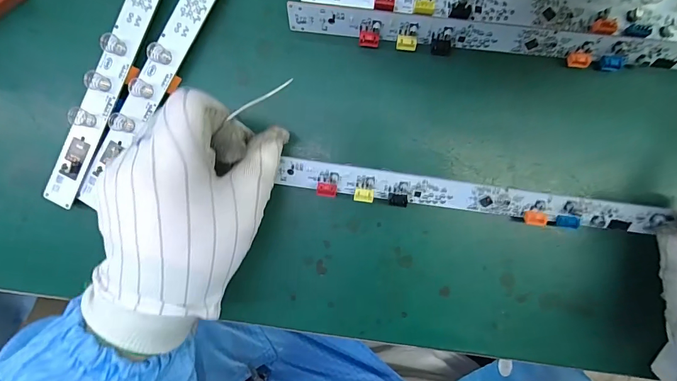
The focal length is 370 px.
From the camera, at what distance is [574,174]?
0.249 meters

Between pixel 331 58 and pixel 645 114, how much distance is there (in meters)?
0.234

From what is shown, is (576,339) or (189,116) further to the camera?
(576,339)

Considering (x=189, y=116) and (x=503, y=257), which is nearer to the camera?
(x=189, y=116)

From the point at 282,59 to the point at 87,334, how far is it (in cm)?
19.4

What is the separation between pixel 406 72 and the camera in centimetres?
24.9

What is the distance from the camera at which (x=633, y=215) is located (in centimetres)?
23.3

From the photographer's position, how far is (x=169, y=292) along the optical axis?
0.607 feet

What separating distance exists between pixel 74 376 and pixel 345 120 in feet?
0.671

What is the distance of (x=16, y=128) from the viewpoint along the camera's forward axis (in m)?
0.258

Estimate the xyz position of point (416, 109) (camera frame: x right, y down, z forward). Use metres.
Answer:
(0.055, -0.056, 0.252)

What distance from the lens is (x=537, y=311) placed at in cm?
25.0

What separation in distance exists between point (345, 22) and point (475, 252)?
0.178 metres

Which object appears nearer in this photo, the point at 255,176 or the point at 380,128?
the point at 255,176

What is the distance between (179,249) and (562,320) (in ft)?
0.843

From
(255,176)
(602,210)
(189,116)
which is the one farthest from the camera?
(602,210)

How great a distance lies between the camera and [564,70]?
0.803 ft

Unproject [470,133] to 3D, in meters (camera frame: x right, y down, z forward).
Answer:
(0.093, -0.040, 0.250)

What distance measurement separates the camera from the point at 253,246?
0.248m

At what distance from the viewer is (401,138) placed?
253mm

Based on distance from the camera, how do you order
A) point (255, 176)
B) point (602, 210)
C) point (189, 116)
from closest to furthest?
point (189, 116)
point (255, 176)
point (602, 210)

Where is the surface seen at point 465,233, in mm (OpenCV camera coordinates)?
(90, 30, 251)

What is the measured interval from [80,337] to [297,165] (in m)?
0.147
